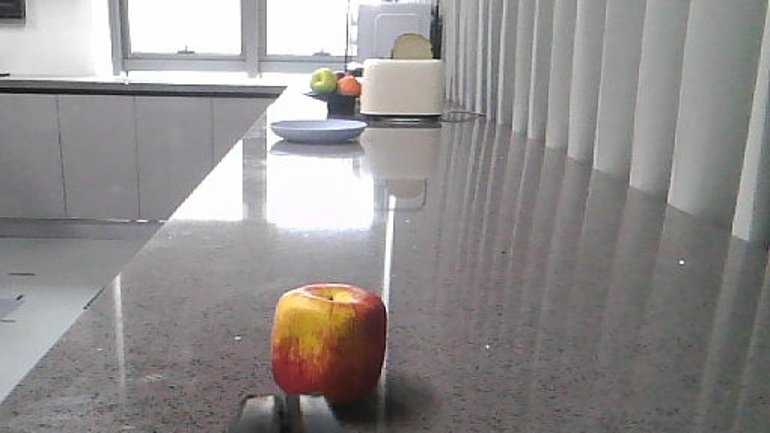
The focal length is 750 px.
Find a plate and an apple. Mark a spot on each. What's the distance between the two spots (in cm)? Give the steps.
Plate: pixel (318, 132), depth ≈ 161.1 cm
Apple: pixel (330, 343), depth ≈ 40.9 cm
Offset in the image plane ≈ 32.7 cm
Depth offset = 161.1 - 40.9 = 120.2 cm
Distance = √(offset in the image plane² + depth offset²) = √(32.7² + 120.2²) = 124.6 cm
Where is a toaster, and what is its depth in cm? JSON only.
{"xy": [400, 85], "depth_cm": 209.4}
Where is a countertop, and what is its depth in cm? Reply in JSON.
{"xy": [529, 424], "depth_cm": 41.6}
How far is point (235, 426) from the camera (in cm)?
11.7
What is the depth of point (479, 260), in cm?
73.5
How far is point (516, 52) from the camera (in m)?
1.862
